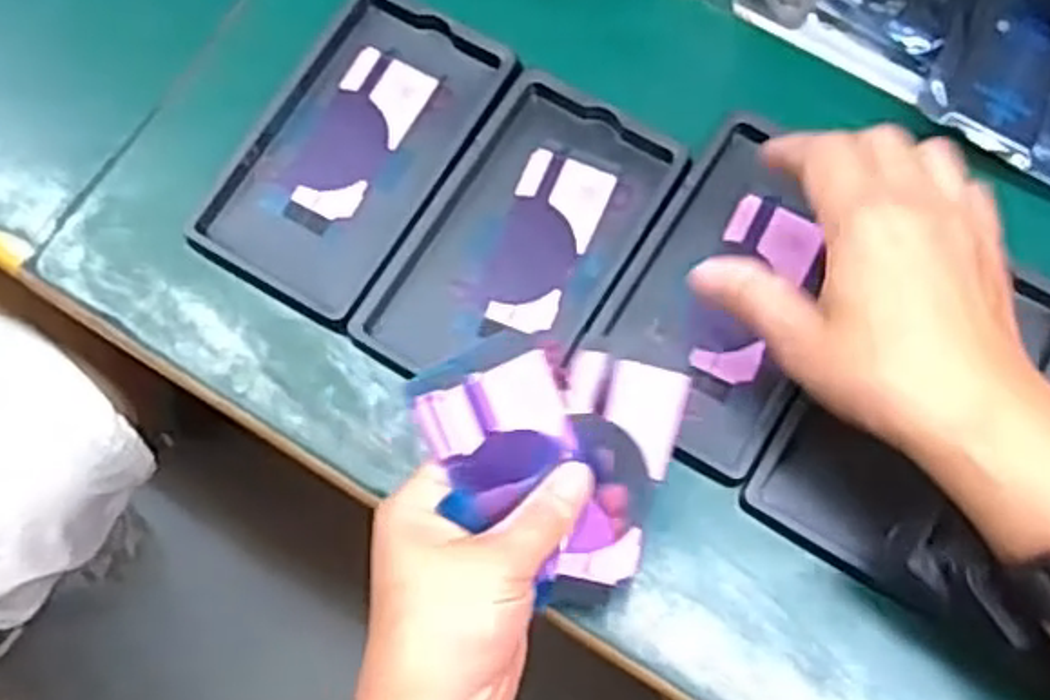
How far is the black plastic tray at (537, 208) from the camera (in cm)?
49.5
